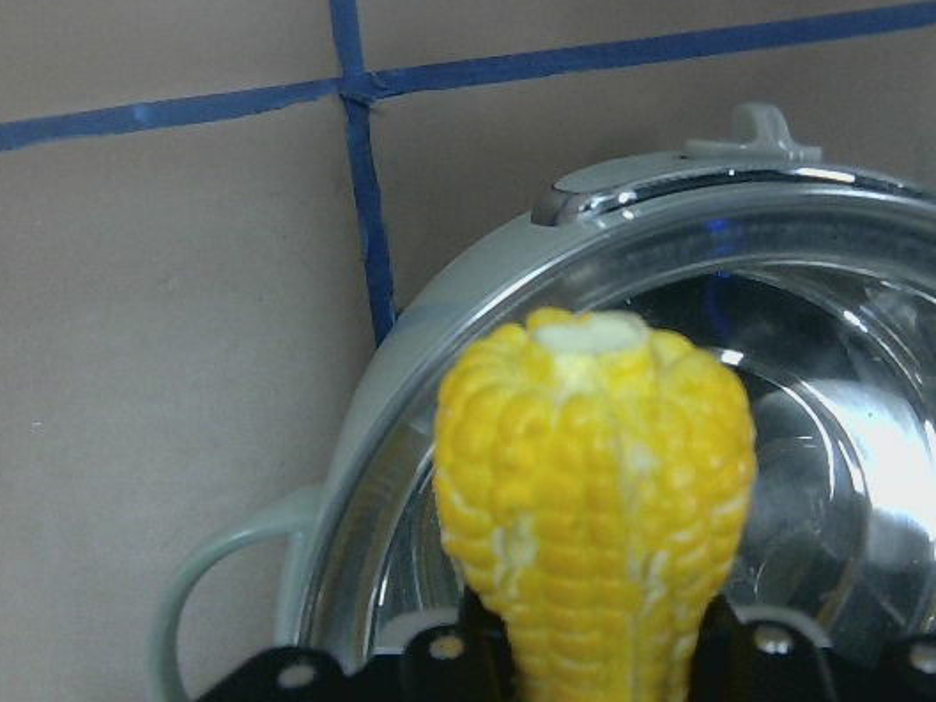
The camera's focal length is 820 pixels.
The estimated depth of the corn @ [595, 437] from the camera is 12.2 centimeters.
To line the gripper up with the corn in its own frame, it must move 3.8 centimeters up.
